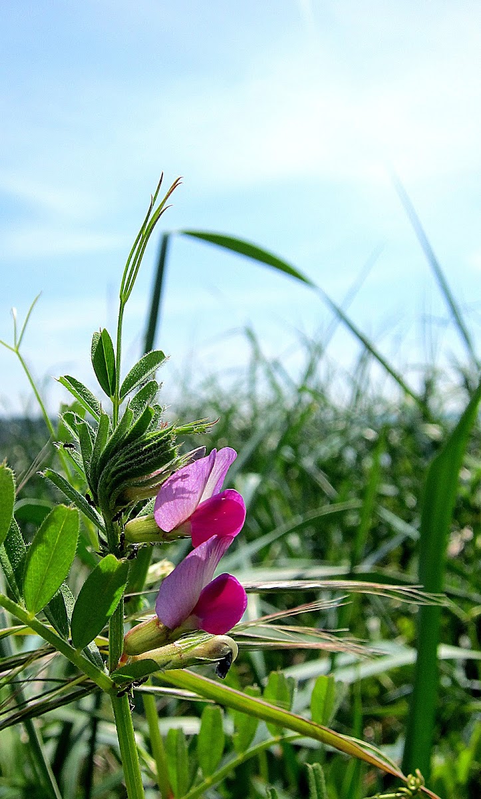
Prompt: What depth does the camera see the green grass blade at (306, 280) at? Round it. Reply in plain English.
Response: The camera is 36 centimeters from the green grass blade at (306, 280).

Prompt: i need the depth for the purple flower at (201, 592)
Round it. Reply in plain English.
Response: The camera is 16 centimeters from the purple flower at (201, 592).

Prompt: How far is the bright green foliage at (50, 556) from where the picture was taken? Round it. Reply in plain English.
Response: Around 16 centimeters.

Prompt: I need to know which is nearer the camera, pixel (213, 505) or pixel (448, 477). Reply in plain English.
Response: The closer one is pixel (213, 505).

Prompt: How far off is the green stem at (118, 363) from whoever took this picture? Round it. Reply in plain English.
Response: It's 17 centimeters away.

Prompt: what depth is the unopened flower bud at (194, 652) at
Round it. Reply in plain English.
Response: 16 centimeters from the camera.

